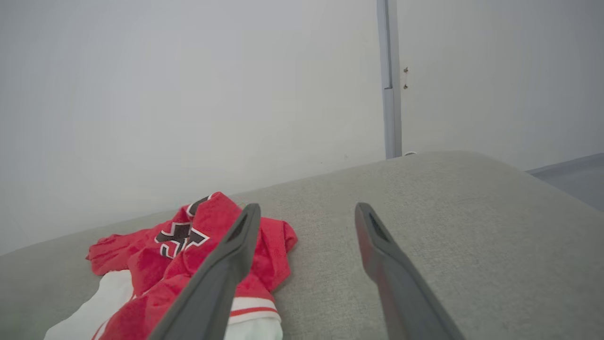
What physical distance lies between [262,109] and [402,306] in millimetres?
504

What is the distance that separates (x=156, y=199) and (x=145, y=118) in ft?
0.670

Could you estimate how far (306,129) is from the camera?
551 millimetres

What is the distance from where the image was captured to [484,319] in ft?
0.548

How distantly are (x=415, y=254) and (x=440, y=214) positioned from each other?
0.236ft

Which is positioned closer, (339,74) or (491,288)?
(491,288)

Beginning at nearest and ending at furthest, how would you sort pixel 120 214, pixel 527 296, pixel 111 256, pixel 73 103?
pixel 527 296 → pixel 111 256 → pixel 73 103 → pixel 120 214

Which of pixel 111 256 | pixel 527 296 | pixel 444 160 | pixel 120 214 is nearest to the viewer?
pixel 527 296

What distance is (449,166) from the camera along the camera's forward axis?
1.176 ft

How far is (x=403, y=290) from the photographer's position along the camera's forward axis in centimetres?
6.4

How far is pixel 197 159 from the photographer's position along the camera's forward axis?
1.807 feet

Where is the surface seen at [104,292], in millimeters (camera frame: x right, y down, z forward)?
(-231, 144, 266)

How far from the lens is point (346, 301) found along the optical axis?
0.656 feet

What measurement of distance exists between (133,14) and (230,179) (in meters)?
0.383

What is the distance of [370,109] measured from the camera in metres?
0.553

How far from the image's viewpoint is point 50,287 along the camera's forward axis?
309 mm

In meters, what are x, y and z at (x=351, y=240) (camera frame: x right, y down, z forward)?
(0.057, 0.077, 0.257)

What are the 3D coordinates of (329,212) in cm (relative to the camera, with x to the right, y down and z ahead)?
(3.8, 5.6, 30.9)

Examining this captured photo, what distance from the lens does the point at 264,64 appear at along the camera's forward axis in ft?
1.598

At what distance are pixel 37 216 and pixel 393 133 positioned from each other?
92.7 centimetres

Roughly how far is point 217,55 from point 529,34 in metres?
0.760

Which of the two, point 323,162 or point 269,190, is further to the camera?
point 323,162

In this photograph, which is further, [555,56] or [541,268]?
[555,56]
